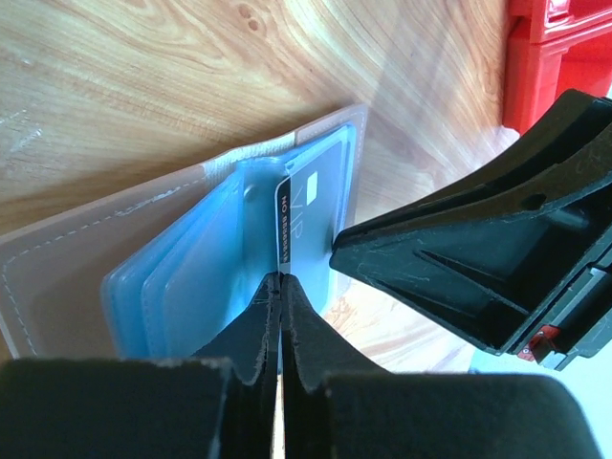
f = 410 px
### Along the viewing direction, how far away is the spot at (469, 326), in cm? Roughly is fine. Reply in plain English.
It's about 18 centimeters away.

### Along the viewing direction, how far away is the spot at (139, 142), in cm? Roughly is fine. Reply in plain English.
It's about 11 centimeters away.

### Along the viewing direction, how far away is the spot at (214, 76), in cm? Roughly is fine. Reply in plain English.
It's about 13 centimeters away.

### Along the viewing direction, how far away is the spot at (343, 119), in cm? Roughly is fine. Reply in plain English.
It's about 19 centimeters away.

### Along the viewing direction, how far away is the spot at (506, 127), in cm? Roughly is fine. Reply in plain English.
It's about 46 centimeters away.

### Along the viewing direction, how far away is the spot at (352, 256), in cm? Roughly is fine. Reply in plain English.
It's about 18 centimeters away.

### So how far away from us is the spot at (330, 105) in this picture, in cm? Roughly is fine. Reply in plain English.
The camera is 18 centimeters from the spot at (330, 105).

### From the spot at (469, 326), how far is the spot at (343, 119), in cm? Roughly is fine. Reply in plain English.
Looks like 11 centimeters.

